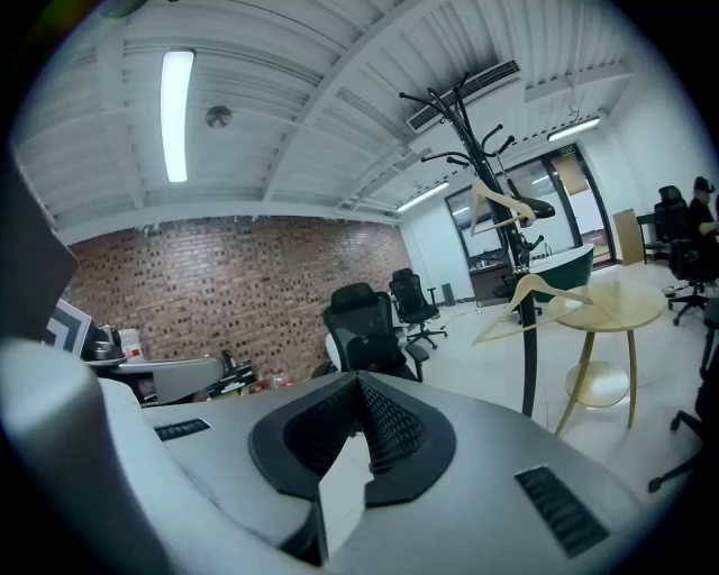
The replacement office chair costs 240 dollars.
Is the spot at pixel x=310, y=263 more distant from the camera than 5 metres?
No

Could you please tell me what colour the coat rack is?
The coat rack is black.

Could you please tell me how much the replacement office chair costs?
240 dollars

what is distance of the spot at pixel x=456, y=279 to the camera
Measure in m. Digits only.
4.77

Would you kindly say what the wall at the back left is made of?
It looks like brick.

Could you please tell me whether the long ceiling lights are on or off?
The long ceiling lights are switched on.

